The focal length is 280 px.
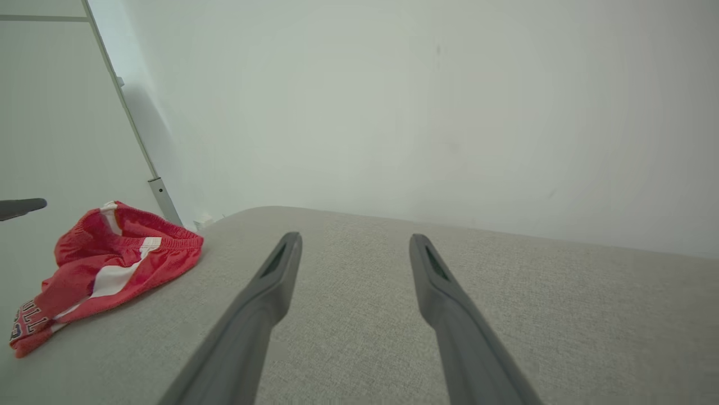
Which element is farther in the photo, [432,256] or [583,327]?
[583,327]

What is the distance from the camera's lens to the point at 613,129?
374 mm

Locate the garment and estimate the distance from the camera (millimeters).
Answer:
(112, 261), 333 millimeters

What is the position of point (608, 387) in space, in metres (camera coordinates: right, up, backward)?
(0.149, -0.110, -0.156)

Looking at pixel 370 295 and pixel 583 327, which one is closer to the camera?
pixel 583 327

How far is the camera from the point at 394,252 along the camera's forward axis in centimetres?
32.6

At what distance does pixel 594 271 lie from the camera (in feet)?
0.83

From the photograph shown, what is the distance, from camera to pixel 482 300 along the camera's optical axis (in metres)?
0.23

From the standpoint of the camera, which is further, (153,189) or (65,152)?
(153,189)

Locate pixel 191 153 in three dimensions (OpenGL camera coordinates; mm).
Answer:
(-615, 178, -1007)

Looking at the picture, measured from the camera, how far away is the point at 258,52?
2.143ft

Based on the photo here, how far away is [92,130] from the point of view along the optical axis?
0.81 metres

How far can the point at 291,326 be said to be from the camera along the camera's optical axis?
23.8 centimetres

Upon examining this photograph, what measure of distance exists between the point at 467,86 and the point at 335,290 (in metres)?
0.39

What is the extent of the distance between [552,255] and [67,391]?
0.48 metres

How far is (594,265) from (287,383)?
296 mm

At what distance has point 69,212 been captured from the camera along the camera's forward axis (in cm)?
76.3

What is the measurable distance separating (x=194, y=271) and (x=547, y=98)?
1.808 feet
